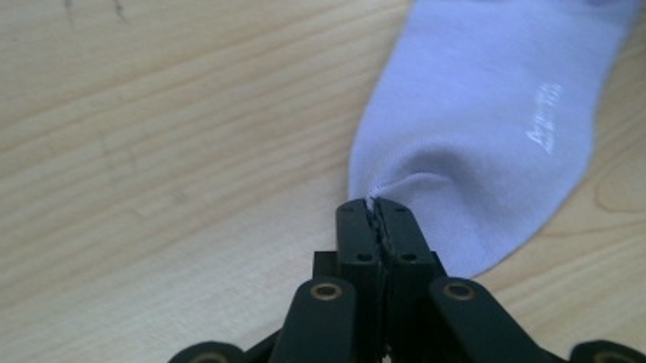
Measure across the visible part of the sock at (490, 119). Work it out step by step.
Real size ~ 9.0 cm
Edge pixels: (379, 83), (590, 152)
Apparent size = sqrt((590 - 379)**2 + (152 - 83)**2) = 222 px
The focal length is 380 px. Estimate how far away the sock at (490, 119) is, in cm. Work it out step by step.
Depth = focal length * real size / apparent size = 380 * 9.0 / 222 = 15.4 cm
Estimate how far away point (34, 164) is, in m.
0.144
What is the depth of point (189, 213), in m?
0.139
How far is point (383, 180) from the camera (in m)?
0.122
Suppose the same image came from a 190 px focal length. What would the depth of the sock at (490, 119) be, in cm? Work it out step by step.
Depth = focal length * real size / apparent size = 190 * 9.0 / 222 = 7.7 cm
